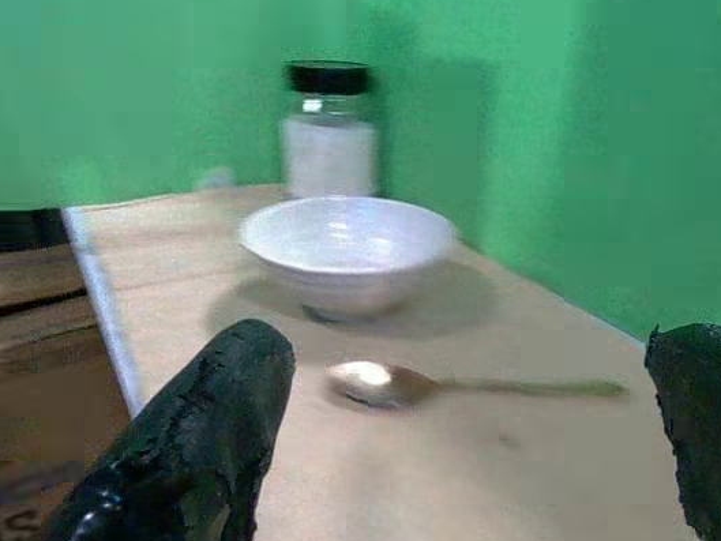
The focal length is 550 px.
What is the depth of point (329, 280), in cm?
34.9
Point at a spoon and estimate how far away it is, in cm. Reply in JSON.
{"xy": [374, 383], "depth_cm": 34.4}
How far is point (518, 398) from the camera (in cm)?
34.0
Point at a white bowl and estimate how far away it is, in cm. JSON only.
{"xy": [353, 256], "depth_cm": 47.1}
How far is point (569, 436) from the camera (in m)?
0.310
